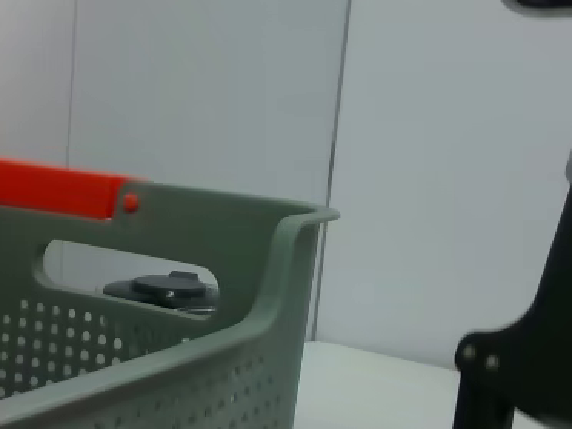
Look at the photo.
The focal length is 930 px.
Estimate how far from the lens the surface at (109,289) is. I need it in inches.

22.2

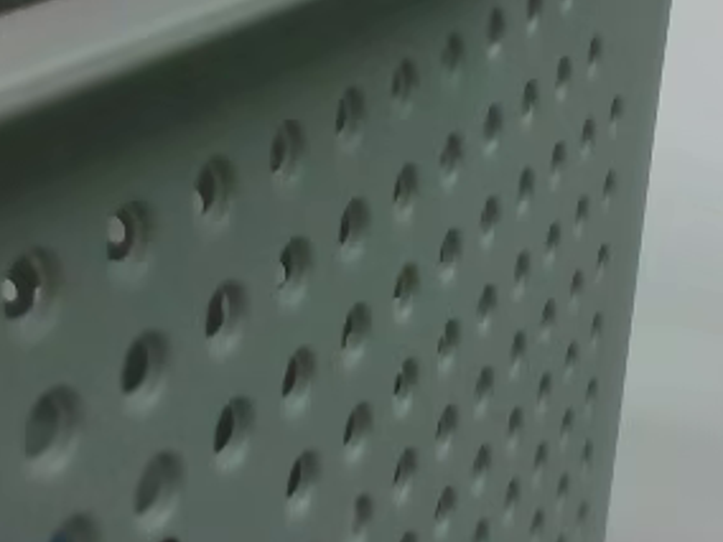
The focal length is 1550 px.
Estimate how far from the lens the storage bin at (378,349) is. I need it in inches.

5.8

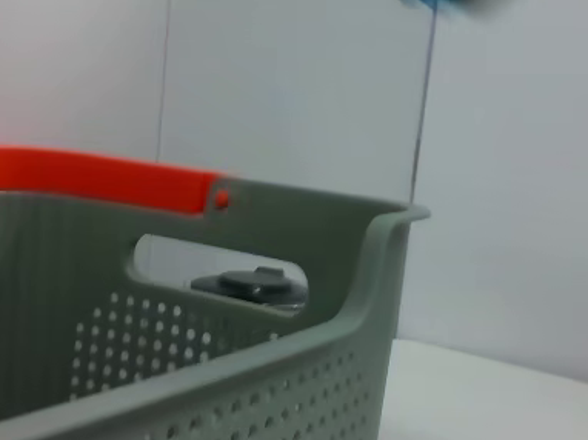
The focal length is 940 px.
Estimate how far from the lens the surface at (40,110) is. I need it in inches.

20.8

